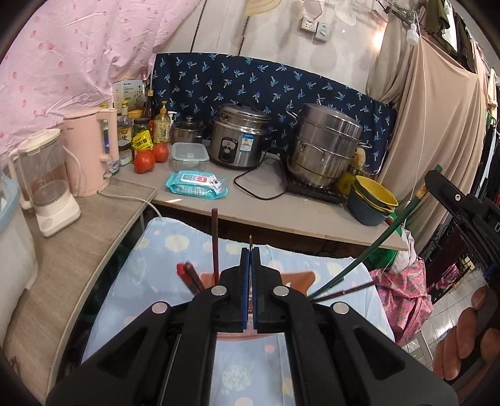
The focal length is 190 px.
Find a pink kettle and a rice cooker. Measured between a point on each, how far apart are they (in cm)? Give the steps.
Pink kettle: pixel (94, 154), depth ≈ 39.2 cm
Rice cooker: pixel (240, 131), depth ≈ 72.3 cm
Offset across the image ≈ 42.1 cm
Depth offset = 72.3 - 39.2 = 33.1 cm
Distance = sqrt(offset across the image^2 + depth offset^2) = sqrt(42.1^2 + 33.1^2) = 53.6 cm
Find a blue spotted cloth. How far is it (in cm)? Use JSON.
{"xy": [195, 83], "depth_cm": 86.7}
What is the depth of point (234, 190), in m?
0.687
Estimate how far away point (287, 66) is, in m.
0.789
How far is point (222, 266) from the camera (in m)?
0.426
